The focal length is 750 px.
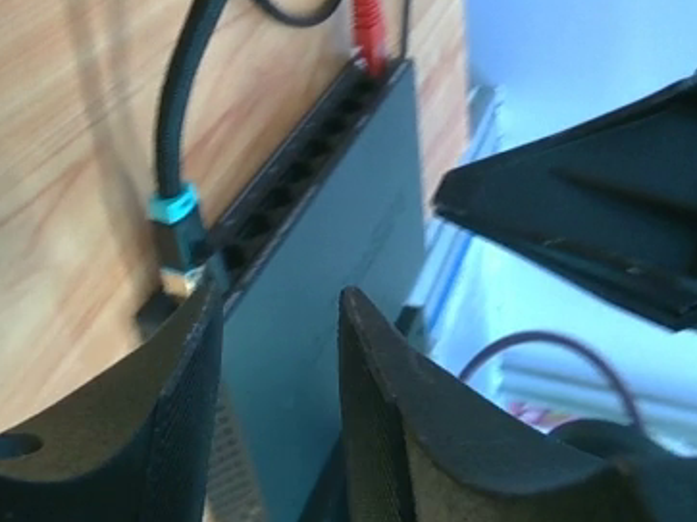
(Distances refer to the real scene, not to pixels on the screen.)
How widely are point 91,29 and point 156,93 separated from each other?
0.095 ft

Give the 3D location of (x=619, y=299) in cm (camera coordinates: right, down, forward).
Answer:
(8.3, 1.1, 24.1)

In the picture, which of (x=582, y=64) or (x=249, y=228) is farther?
(x=582, y=64)

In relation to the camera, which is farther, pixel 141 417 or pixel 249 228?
pixel 249 228

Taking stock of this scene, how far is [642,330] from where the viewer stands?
0.652 metres

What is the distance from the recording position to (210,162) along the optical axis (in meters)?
0.218

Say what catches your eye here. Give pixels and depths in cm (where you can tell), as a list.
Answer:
- red plug (366,26): 27.3 cm
- teal band (174,203)

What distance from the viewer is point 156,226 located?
7.07 inches

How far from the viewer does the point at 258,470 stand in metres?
0.226

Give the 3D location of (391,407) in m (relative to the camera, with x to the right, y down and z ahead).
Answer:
(0.005, 0.017, 0.089)

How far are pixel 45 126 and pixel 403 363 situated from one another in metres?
0.099

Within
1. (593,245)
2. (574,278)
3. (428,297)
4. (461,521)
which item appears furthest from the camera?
(428,297)

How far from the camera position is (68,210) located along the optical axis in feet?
0.547

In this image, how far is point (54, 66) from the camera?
0.508 ft

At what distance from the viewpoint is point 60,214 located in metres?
0.165

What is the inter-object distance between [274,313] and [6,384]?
0.080m

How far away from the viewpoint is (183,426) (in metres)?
0.090

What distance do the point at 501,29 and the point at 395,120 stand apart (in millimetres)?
268
